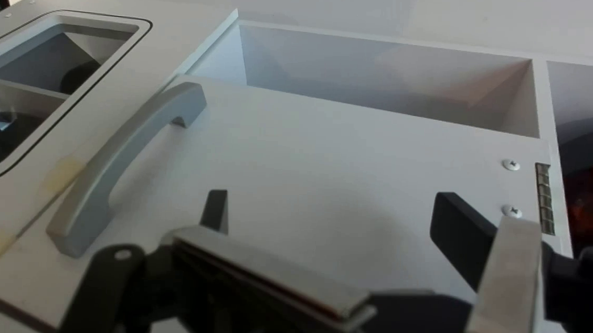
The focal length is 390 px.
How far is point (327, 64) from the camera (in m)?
0.349
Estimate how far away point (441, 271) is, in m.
0.168
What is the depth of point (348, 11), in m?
0.379
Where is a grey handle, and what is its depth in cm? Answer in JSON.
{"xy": [105, 180], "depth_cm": 19.6}
